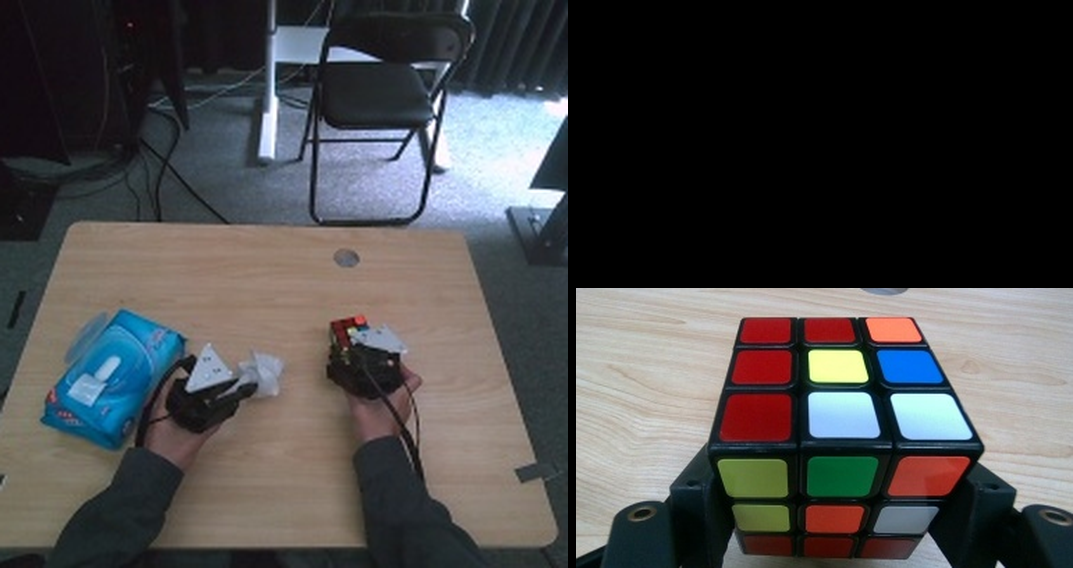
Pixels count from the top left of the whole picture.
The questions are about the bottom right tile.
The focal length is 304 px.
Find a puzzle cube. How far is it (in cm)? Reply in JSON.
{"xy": [835, 434], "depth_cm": 5.7}
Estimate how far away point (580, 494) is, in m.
0.136
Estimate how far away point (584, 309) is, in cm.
23.1
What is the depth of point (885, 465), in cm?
6.2
